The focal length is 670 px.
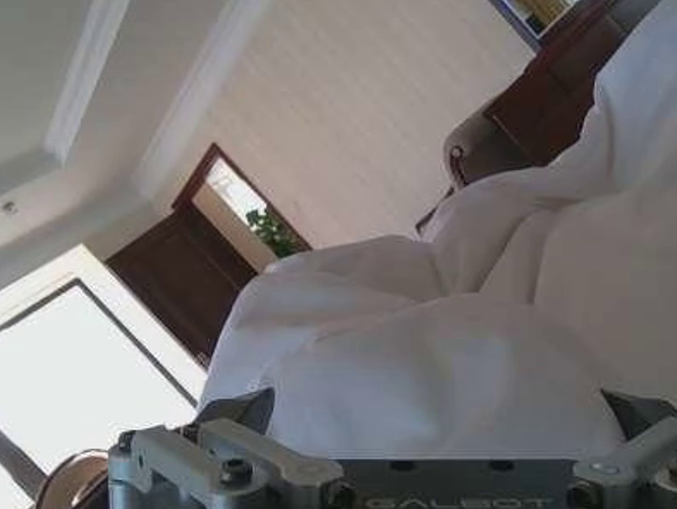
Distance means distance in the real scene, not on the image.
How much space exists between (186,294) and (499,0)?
10.664ft

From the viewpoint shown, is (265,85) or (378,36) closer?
(378,36)

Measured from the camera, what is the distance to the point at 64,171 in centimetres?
454.5

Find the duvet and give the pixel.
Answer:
(428,365)

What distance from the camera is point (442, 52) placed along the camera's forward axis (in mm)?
3652

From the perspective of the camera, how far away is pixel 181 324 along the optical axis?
521.8cm

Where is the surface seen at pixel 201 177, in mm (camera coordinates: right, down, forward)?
(-1046, -594, 5320)

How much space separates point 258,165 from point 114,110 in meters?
1.038

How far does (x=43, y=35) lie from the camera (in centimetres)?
334.3

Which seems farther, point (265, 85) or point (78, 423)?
point (78, 423)

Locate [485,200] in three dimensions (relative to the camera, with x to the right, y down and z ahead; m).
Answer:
(0.125, -0.046, 0.564)

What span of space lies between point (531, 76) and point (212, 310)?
10.719 ft

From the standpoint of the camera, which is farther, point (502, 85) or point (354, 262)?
point (502, 85)

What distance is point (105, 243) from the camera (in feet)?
17.577

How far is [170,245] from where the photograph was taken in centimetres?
546.1

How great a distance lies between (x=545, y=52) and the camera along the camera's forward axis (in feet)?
9.469

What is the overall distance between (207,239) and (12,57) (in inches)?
96.19

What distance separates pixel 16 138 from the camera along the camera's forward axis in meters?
3.971
